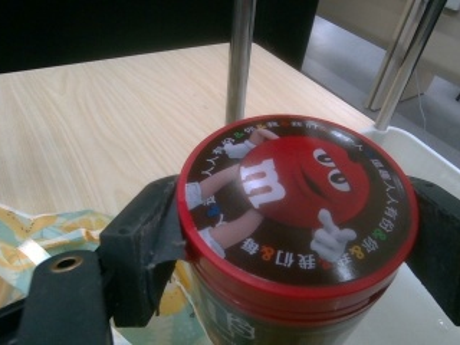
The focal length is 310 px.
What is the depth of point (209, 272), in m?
0.07
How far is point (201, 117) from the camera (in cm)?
40.2
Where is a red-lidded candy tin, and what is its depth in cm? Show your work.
Pixel: (296, 204)
Edge pixels: (185, 230), (416, 227)
Apparent span = sqrt((416 - 185)**2 + (230 - 227)**2) = 231 px
True span ~ 5.5 cm
Depth = focal length * true span / apparent span = 310 * 5.5 / 231 = 7.4 cm
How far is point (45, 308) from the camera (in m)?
0.05
